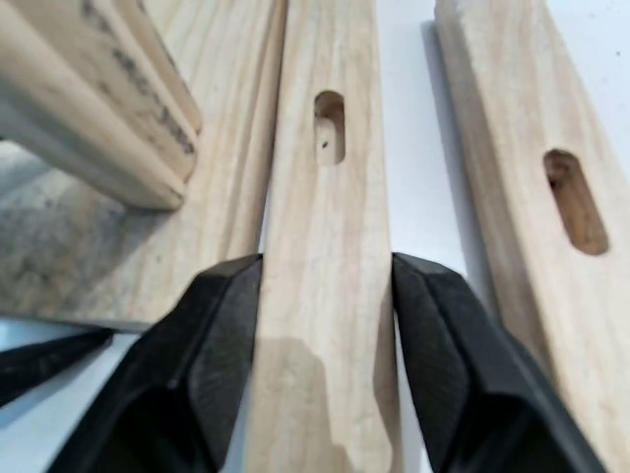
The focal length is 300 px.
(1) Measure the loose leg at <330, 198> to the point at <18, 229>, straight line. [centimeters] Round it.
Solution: 11 cm
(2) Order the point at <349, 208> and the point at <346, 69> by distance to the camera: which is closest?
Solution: the point at <349, 208>
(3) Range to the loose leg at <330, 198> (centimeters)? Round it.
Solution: 10 cm
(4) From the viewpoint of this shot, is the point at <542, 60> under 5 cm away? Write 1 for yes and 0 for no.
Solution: 0
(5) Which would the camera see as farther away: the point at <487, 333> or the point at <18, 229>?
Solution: the point at <18, 229>
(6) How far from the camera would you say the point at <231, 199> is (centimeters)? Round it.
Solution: 10 cm
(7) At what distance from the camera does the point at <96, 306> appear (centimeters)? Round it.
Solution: 9 cm
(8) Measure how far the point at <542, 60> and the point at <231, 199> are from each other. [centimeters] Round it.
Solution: 13 cm
